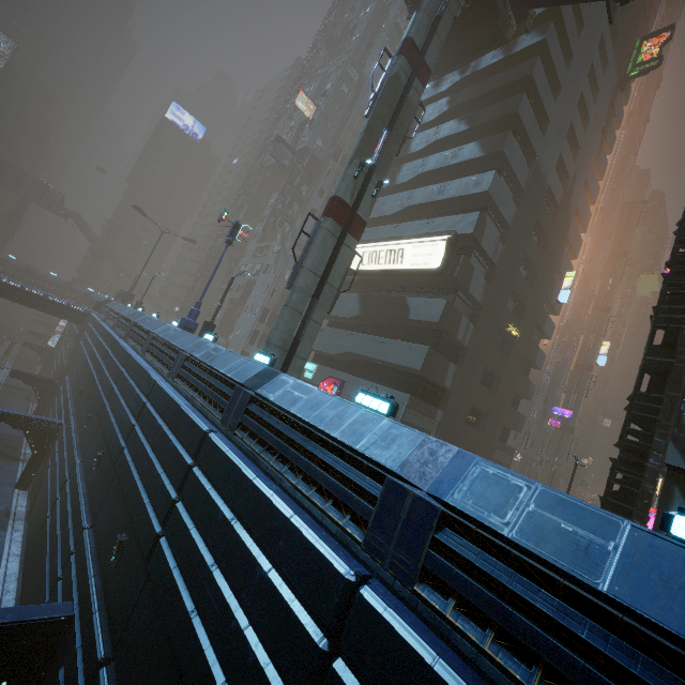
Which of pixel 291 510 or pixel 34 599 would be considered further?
pixel 34 599

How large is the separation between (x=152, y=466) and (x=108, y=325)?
23699mm

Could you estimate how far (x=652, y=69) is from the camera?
30531mm

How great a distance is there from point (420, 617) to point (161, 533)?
7.51m

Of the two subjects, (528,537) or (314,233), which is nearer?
(528,537)

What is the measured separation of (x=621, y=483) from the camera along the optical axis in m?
12.7

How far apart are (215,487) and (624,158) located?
6812 centimetres

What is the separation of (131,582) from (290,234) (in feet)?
134

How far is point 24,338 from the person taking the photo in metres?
69.8

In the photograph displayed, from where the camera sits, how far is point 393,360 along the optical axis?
2109 cm

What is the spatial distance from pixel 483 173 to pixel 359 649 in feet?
80.7

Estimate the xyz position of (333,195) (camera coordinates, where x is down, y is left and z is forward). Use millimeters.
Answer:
(-6627, 410, 15422)

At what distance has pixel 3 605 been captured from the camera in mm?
15141

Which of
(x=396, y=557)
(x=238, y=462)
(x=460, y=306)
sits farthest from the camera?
(x=460, y=306)

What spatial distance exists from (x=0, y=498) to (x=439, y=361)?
2881 centimetres

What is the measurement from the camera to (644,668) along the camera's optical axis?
3049 mm

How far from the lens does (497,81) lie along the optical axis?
2447 centimetres

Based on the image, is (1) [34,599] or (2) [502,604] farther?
(1) [34,599]

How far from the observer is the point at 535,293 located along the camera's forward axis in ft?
91.5

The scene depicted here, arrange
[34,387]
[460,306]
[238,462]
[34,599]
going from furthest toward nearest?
[34,387] > [460,306] > [34,599] > [238,462]

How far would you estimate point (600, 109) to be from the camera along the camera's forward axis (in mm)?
30938

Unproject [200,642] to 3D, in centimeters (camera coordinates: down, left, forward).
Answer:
(552, 261, 630)

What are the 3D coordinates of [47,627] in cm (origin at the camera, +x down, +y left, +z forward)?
(839, 868, 1008)
